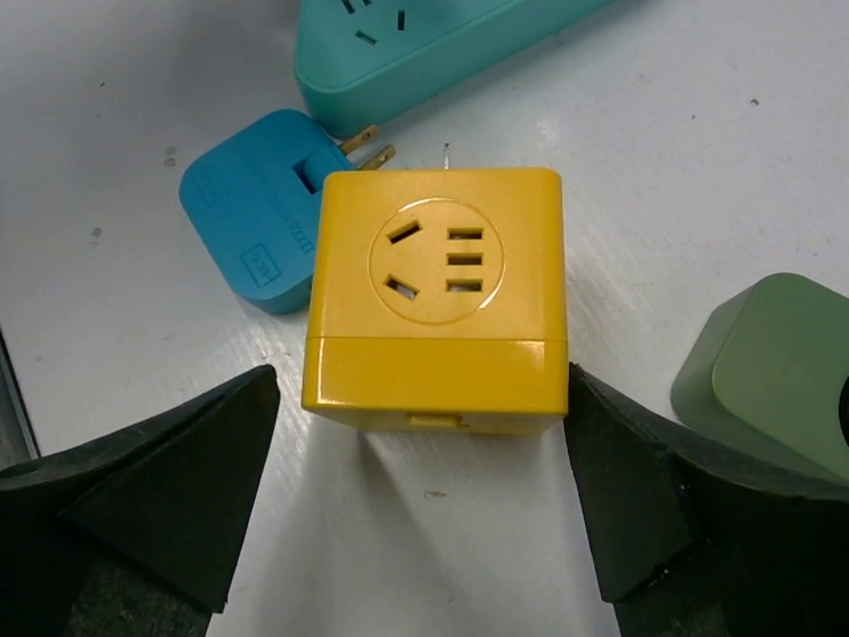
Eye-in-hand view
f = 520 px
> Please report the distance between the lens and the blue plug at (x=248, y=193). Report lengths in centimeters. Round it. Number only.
18
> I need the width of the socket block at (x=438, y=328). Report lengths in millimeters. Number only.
57
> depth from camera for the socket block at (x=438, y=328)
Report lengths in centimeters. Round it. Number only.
11
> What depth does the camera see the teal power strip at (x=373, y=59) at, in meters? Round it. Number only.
0.17
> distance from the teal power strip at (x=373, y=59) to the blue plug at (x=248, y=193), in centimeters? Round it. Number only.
6
